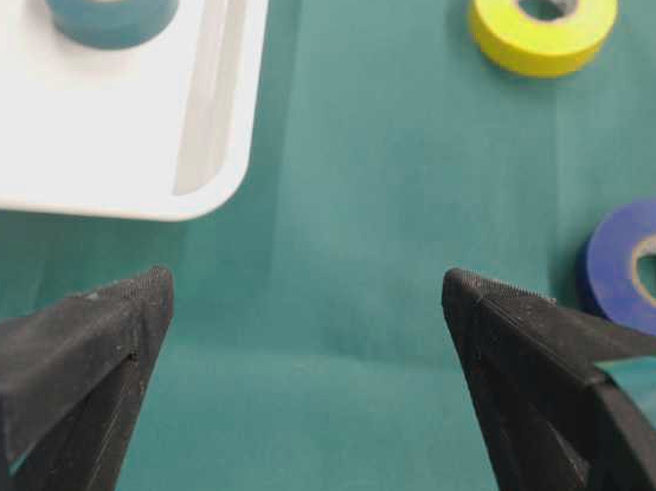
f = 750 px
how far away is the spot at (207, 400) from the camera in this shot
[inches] Approximately 13.0 inches
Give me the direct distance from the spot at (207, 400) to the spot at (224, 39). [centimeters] Approximately 18.8 centimeters
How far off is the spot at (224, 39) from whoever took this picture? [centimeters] Approximately 39.4 centimeters
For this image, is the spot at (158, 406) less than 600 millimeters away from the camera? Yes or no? Yes
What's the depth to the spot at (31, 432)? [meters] Approximately 0.094 meters
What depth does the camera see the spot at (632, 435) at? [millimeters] Approximately 90 millimeters
